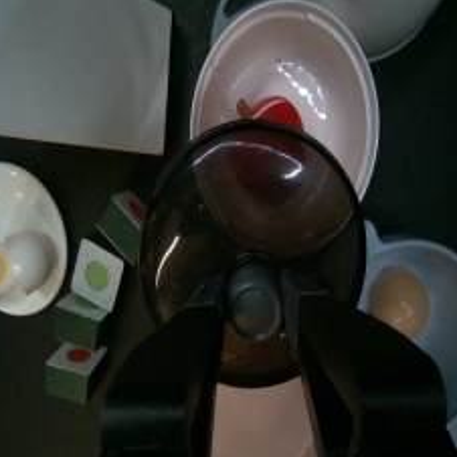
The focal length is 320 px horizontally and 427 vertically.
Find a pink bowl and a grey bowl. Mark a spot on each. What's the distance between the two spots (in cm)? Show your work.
Pink bowl: at (284, 75), depth ~ 22.9 cm
Grey bowl: at (455, 320), depth ~ 25.7 cm
Difference across the image ~ 20.0 cm
Depth difference = 25.7 - 22.9 = 2.8 cm
Straight-line distance = sqrt(difference across the image**2 + depth difference**2) = sqrt(20.0**2 + 2.8**2) = 20.2 cm
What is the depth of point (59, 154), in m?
0.26
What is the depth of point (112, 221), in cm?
22.9
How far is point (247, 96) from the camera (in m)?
0.23
